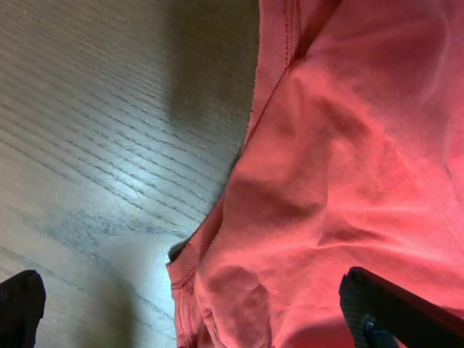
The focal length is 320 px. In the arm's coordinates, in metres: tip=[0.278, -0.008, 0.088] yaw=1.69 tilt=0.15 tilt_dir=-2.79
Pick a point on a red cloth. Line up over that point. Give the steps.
Red cloth: pixel (362, 188)
Going straight down, the gripper lands at: (197, 179)
Offset right in the image ≈ 0.088 m
Offset up in the image ≈ 0.005 m (measured in the arm's xy plane; from this camera angle, the point appears below the landing spot)
Image right, in the arm's axes = (cos(yaw), sin(yaw)) = (cos(1.69), sin(1.69)) = (-0.119, 0.993)
Image up, in the arm's axes = (-sin(yaw), cos(yaw)) = (-0.993, -0.119)
Move = offset right * image right + offset up * image up = 0.088 * (-0.119, 0.993) + 0.005 * (-0.993, -0.119) = (-0.015, 0.087) m
Target = tip + move = (0.278, -0.008) + (-0.015, 0.087) = (0.263, 0.079) m
Length of the move = sqrt((-0.015)^2 + 0.087^2) = 0.088 m
Lined up to begin with (within 0.02 m)? 0.088 >= 0.02, so no
